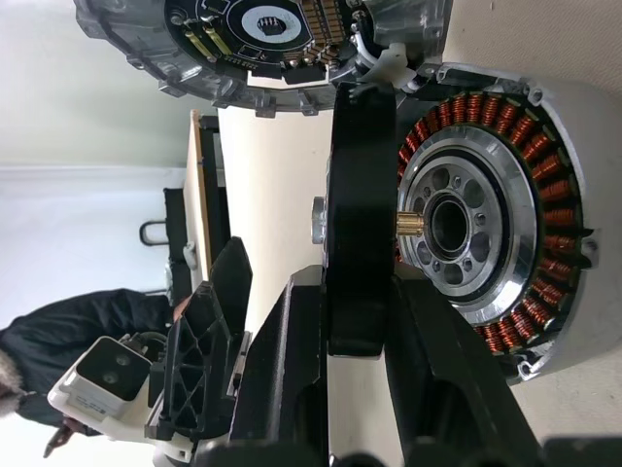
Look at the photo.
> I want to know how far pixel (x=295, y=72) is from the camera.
0.112 meters
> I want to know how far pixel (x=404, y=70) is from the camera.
0.099 meters
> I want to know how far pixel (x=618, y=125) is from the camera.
0.099 meters
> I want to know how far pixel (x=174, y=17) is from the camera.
0.088 meters
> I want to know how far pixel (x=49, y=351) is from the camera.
0.973 meters
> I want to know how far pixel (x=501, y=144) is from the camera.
0.108 meters
